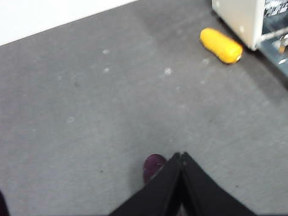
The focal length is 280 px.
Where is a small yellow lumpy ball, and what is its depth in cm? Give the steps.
Pixel: (221, 46)
Endpoints: (214, 54), (226, 36)
Apparent size = sqrt((226 - 214)^2 + (54 - 36)^2) = 22 px
Physical size ≈ 4.7 cm
Depth = focal length * physical size / apparent size = 280 * 4.7 / 22 = 59.8 cm
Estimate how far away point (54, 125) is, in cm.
57.1
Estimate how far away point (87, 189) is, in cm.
47.3
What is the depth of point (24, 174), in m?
0.51
